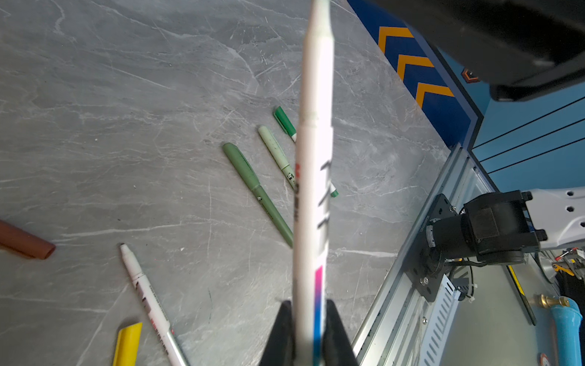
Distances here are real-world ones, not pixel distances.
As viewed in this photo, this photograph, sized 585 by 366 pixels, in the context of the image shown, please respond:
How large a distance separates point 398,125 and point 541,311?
0.507m

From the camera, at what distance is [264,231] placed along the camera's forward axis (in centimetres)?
28.9

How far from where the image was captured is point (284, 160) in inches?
12.58

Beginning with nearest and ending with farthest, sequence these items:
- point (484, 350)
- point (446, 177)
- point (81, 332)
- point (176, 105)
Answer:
point (81, 332)
point (176, 105)
point (484, 350)
point (446, 177)

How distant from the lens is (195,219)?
25.9cm

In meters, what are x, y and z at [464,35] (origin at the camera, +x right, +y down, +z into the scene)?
(0.047, -0.038, 0.064)

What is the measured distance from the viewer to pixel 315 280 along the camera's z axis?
0.075 meters

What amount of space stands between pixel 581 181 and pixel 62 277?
0.844 m

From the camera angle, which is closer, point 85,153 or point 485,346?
point 85,153

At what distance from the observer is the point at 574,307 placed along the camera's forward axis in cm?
51.7

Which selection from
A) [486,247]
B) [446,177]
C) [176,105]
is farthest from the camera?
[446,177]

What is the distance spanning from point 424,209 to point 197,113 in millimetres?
406

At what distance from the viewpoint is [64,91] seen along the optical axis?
0.240 m

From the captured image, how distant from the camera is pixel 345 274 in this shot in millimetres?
323

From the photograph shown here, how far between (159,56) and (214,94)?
70 mm

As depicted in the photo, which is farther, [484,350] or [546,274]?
[546,274]

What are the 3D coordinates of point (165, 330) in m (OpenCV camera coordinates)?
(-0.102, 0.112, 0.216)

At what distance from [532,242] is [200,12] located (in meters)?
0.509

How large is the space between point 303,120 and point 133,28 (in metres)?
0.324

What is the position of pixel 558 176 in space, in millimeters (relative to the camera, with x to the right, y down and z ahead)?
(589, -13, 514)

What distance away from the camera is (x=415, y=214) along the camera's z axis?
1.416 feet

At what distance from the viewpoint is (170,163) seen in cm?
26.4

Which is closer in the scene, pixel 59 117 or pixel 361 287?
pixel 59 117
